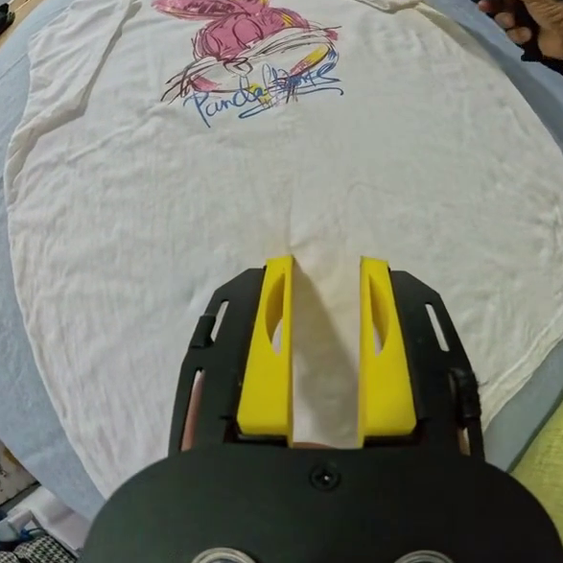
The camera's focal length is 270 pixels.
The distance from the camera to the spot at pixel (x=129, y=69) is 19.9 centimeters.
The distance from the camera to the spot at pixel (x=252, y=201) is 18.4 centimeters.
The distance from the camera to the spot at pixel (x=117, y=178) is 18.6 centimeters.
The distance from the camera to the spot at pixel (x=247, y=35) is 20.3 centimeters.
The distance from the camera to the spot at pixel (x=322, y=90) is 19.5 centimeters.
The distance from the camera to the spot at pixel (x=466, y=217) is 18.3 centimeters.
